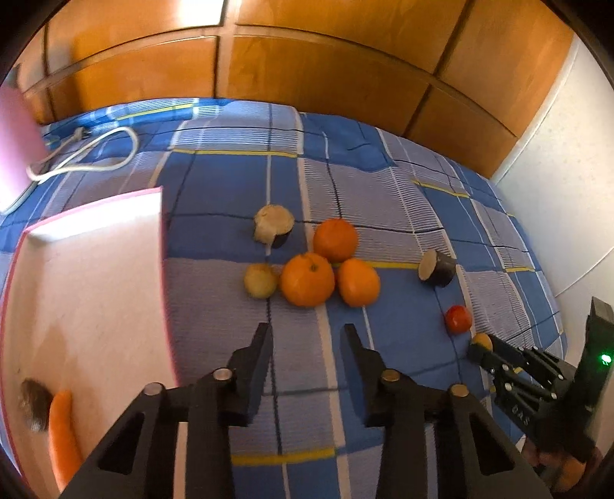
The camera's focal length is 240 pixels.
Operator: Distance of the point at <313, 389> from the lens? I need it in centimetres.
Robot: It's about 14.9 cm away.
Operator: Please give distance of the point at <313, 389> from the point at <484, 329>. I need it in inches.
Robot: It comes to 8.0 in.
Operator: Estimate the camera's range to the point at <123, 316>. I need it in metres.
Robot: Around 0.137 m.
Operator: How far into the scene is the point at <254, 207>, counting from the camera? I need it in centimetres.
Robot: 22.6 cm or so.
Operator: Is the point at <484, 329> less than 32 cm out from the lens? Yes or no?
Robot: Yes
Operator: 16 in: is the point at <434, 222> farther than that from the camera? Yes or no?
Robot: No
